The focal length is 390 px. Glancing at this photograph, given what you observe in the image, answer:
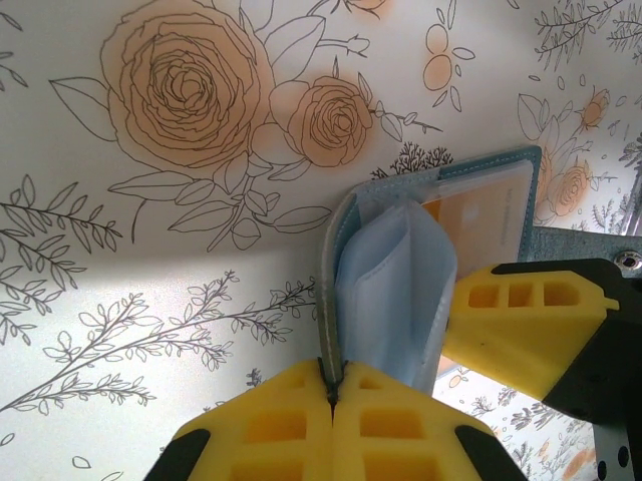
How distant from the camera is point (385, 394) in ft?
0.243

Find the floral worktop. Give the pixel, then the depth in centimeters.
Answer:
[150,251], 10.4 centimeters

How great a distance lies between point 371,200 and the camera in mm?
132

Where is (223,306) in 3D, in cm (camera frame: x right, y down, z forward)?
(-3.1, 2.0, 12.1)

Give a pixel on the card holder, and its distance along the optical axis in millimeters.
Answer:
[471,166], 150 millimeters

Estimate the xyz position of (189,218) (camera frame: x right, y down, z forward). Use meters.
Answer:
(-0.037, -0.006, 0.106)

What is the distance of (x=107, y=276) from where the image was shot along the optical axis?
3.95 inches

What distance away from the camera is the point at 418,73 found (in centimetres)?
12.6

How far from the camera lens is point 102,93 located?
3.38 inches

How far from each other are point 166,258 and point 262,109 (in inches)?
1.89

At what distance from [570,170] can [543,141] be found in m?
0.033

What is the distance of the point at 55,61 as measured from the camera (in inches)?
3.15

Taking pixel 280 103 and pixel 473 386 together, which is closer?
pixel 280 103

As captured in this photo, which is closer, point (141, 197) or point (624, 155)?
point (141, 197)

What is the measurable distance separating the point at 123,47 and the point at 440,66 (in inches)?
3.75

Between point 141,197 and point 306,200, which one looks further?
point 306,200

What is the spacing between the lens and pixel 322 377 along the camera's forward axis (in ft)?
0.275

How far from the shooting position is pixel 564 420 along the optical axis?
321 mm

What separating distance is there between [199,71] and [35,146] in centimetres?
4.0
